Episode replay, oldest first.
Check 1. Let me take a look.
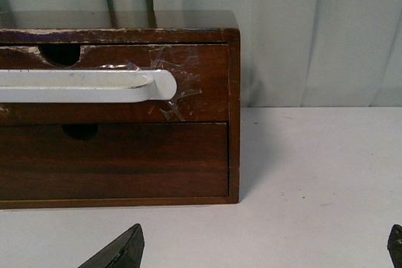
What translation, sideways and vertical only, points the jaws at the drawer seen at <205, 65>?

left: 0.039 metres and up: 0.008 metres

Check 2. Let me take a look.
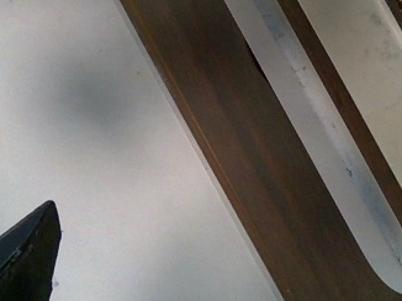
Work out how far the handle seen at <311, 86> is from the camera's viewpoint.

0.134 metres

